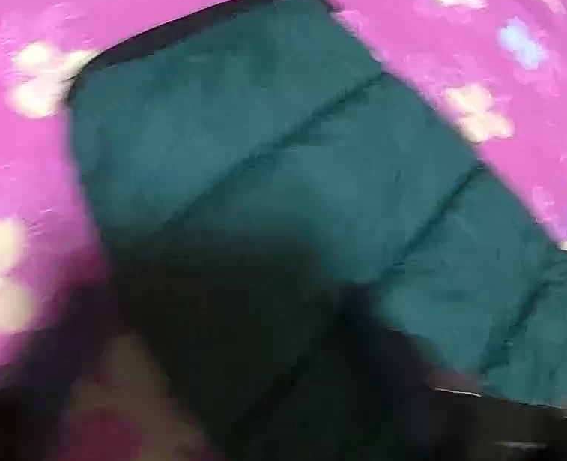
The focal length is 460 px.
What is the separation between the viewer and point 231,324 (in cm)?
11.4

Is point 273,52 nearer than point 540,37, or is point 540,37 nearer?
point 273,52

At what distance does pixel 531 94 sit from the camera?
23.4cm

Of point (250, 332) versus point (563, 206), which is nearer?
point (250, 332)

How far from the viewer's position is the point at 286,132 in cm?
13.7

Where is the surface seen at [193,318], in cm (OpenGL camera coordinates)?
(-2.2, -2.3, -11.4)

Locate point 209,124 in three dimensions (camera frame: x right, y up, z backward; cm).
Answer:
(-2.1, 3.1, -13.1)

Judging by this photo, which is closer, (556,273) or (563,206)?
(556,273)

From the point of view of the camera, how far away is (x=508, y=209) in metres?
0.15

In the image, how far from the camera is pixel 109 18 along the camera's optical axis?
16.6 centimetres

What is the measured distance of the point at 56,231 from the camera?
0.13 meters

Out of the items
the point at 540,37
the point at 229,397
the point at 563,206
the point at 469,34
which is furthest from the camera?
the point at 540,37

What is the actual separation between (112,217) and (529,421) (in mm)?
112

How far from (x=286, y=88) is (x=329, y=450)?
0.354ft

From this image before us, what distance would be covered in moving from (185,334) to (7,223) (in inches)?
2.55

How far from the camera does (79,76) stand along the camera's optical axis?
12.7 centimetres

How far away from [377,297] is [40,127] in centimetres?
12.0

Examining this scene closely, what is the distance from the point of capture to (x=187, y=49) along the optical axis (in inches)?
5.44

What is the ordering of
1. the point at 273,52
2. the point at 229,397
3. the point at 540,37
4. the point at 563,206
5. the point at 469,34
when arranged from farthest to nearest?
1. the point at 540,37
2. the point at 469,34
3. the point at 563,206
4. the point at 273,52
5. the point at 229,397

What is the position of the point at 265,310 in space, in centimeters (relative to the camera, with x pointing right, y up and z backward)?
(-0.4, -2.0, -11.6)

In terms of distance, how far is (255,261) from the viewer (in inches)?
4.74

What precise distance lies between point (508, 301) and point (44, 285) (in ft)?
0.47
